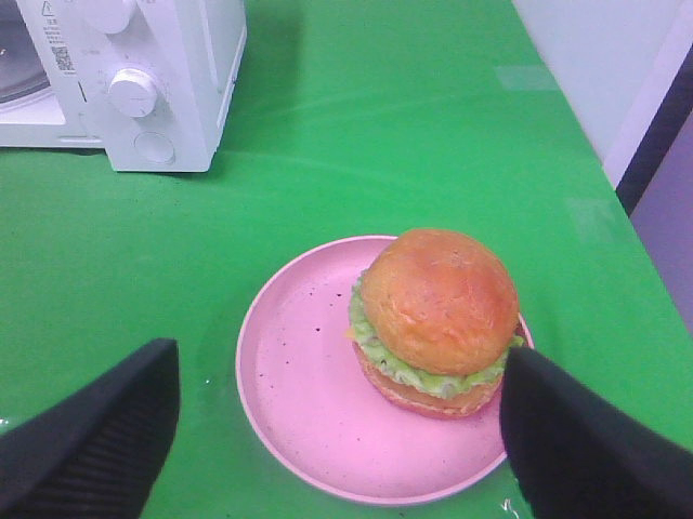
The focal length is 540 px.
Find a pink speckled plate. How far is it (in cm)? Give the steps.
Pixel: (308, 400)
Edge pixels: (279, 270), (440, 499)
Apparent size = √((440 − 279)² + (499 − 270)²) = 280 px
Real size ≈ 19.1 cm
Distance = focal length × real size ÷ apparent size = 540 × 19.1 ÷ 280 = 36.8 cm
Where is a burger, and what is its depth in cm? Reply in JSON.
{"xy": [437, 320], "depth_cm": 31.6}
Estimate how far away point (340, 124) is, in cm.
60.6
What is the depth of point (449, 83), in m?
0.66
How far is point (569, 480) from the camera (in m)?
0.10
